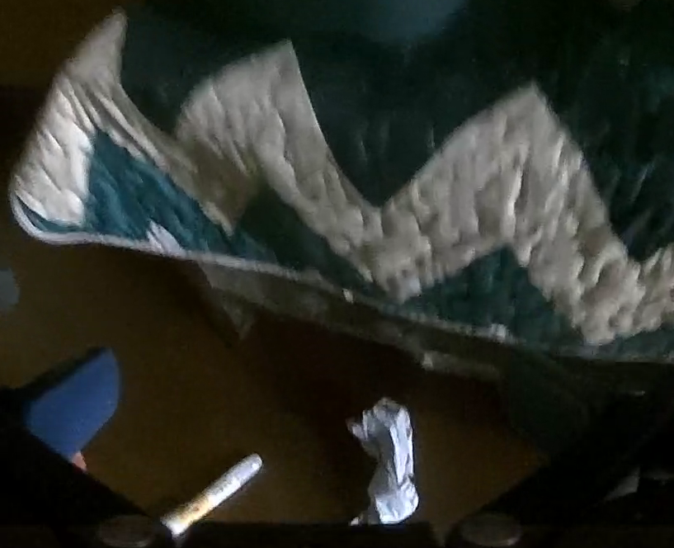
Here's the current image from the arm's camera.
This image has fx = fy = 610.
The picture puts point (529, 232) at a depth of 11 inches.
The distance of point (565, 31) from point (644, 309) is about 7 inches.
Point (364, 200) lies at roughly 12 inches from the camera.
